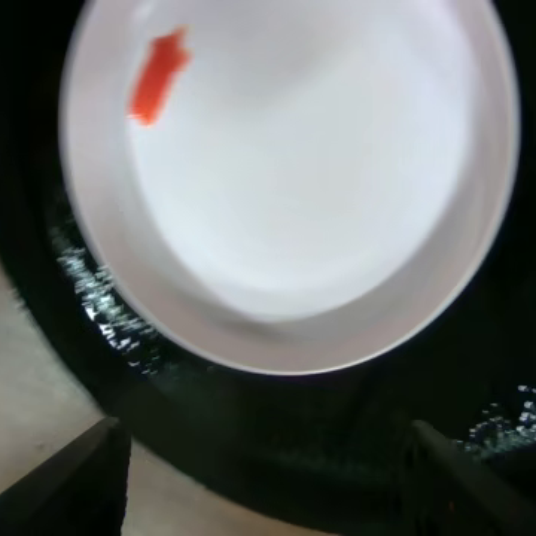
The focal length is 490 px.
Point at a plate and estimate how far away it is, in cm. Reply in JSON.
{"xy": [297, 195], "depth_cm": 20.9}
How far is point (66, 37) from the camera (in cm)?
23.4
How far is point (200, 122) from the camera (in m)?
0.218
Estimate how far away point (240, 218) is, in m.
0.222
